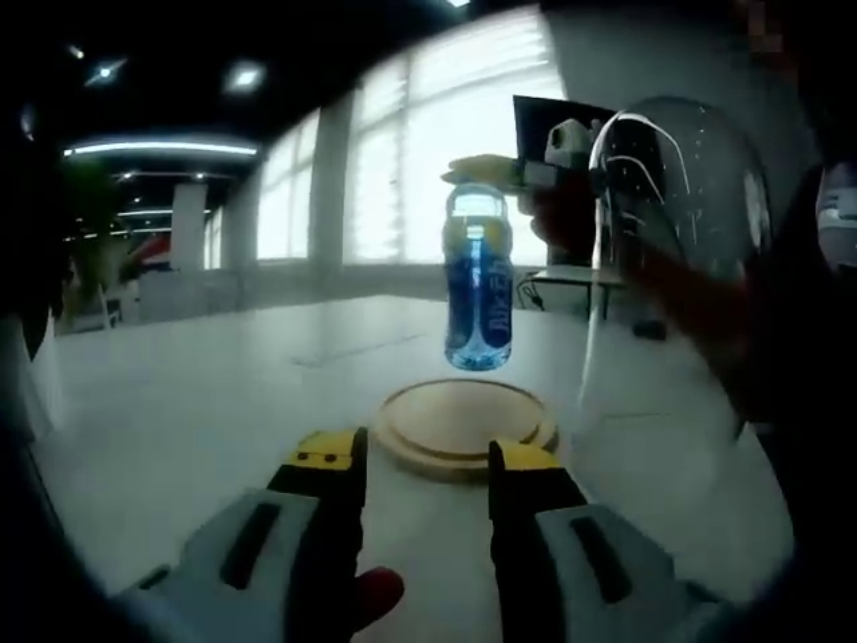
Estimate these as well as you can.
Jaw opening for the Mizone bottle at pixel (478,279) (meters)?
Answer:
0.067 meters
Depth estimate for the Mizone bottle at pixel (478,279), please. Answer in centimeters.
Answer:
25.9 centimeters
